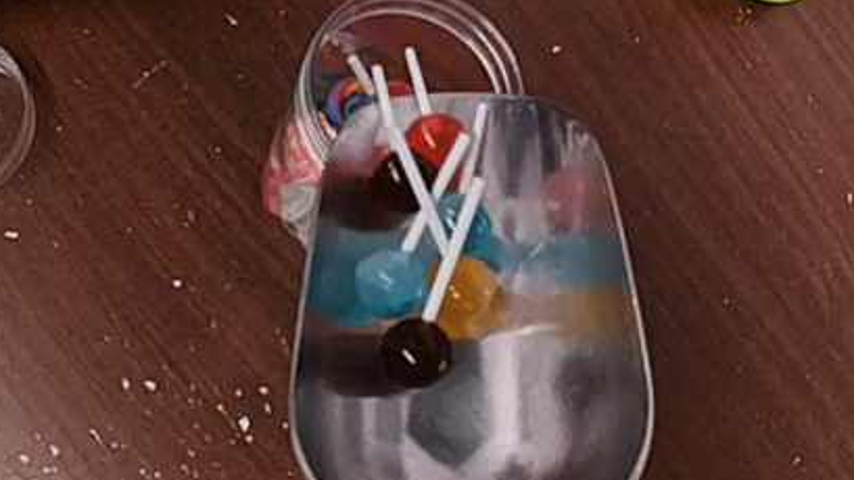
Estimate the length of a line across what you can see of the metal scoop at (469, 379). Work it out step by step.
Actual size ≈ 6.1 cm
Edges: (295, 379), (650, 379)
Apparent size = 650 - 295 = 355 px
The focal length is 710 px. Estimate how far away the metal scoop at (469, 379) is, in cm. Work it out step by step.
Distance = focal length · actual size / apparent size = 710 · 6.1 / 355 = 12.2 cm
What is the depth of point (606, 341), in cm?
12.7
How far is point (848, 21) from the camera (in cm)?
45.6
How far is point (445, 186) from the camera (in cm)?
15.1
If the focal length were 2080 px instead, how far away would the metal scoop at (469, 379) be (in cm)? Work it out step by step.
Distance = focal length · actual size / apparent size = 2080 · 6.1 / 355 = 35.7 cm
